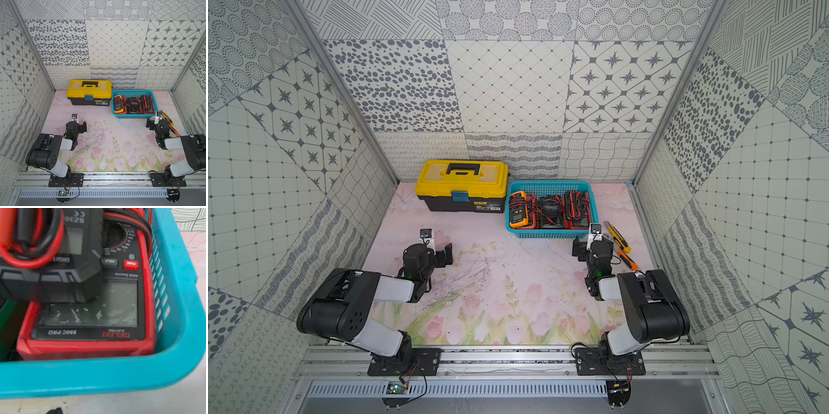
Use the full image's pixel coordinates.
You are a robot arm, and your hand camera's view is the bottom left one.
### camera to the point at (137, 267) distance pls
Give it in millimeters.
I'd estimate 134mm.

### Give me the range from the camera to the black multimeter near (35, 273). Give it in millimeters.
The camera is 100mm from the black multimeter near (35, 273).

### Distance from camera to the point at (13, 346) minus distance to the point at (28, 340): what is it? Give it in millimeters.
That's about 45mm.

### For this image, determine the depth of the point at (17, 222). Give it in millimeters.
Around 98mm.

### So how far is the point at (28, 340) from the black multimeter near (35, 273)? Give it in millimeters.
I get 35mm.

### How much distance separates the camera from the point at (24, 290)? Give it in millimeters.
The point at (24, 290) sits about 109mm away.

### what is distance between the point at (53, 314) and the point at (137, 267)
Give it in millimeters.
About 66mm apart.

